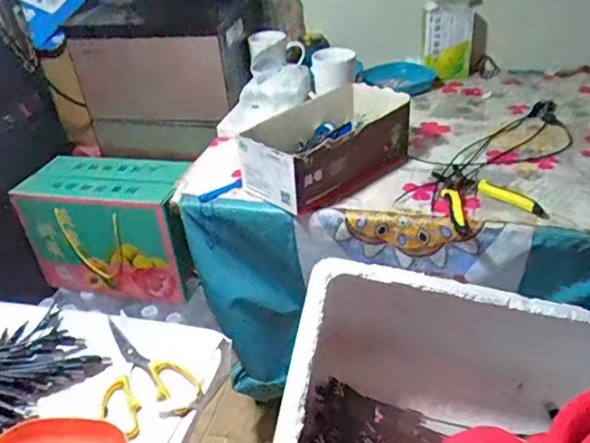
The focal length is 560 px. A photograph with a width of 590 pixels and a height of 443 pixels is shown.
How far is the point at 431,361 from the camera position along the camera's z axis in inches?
31.05

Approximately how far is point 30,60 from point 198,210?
50.5 centimetres

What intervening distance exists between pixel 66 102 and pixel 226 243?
53.2cm

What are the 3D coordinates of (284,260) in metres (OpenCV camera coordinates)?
(-0.017, 0.060, 0.847)

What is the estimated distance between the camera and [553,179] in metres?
0.805

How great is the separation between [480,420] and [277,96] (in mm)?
599

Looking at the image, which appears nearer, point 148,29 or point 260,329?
point 260,329

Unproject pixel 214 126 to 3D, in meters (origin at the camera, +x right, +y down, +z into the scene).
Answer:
(-0.143, -0.170, 0.994)

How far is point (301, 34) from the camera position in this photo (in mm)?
1187

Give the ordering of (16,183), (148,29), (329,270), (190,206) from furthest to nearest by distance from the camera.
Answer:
(148,29)
(16,183)
(190,206)
(329,270)

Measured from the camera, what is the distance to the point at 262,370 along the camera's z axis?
3.121 ft

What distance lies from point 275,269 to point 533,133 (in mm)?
498

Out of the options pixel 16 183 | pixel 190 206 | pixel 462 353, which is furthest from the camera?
pixel 16 183

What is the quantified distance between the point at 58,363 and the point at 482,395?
583 mm

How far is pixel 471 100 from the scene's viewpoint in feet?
3.373

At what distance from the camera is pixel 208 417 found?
111.1 centimetres

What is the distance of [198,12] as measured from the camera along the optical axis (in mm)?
1116

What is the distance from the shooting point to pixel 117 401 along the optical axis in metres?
0.558

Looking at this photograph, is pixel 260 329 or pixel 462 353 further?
pixel 260 329

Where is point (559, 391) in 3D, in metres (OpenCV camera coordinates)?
(0.361, 0.233, 0.760)

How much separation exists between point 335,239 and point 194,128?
0.373 m

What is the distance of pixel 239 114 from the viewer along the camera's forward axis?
0.984 metres

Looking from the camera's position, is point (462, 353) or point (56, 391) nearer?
point (56, 391)
